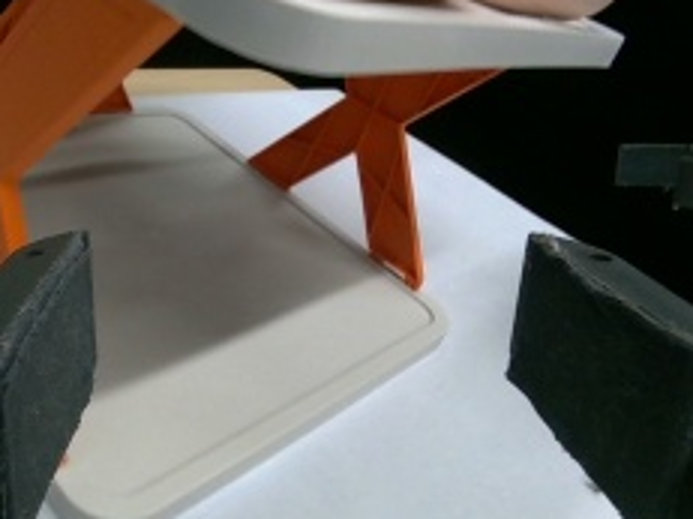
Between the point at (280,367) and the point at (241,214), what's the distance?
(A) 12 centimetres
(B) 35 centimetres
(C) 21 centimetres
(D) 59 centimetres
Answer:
A
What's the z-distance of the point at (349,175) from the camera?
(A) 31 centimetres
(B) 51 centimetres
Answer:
B
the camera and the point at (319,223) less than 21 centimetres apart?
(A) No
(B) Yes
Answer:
A
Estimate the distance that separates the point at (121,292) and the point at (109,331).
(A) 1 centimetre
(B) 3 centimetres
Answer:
B
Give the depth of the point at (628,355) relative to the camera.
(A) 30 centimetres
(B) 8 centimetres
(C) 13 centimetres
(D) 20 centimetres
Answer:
B
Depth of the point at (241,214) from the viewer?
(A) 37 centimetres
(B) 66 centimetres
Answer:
A
